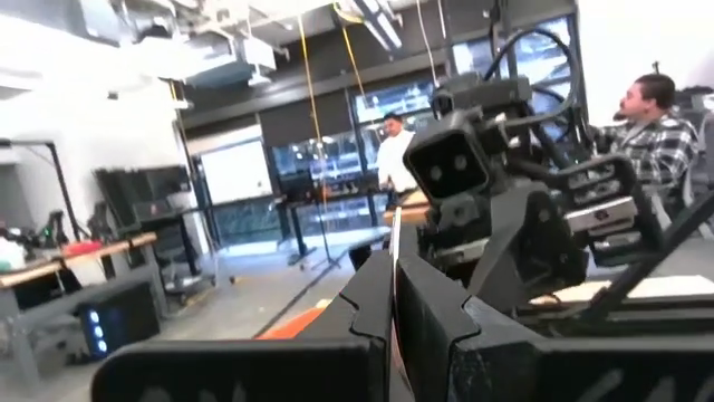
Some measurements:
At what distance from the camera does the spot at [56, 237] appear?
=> approximately 117.9 inches
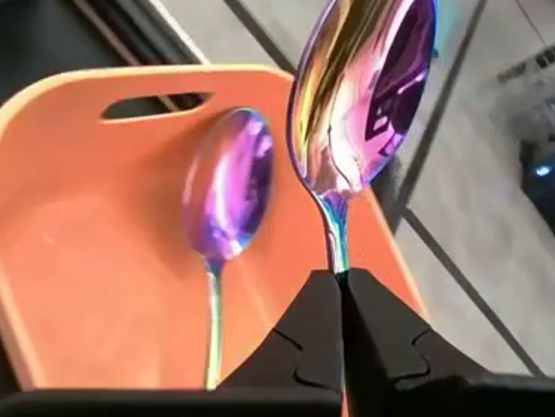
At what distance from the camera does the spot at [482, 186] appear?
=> approximately 98.1 inches
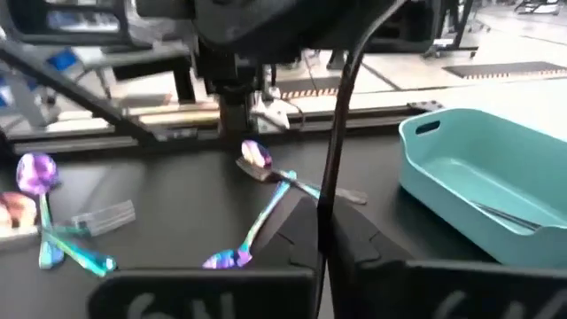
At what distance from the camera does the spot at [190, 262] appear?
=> approximately 10.9 inches
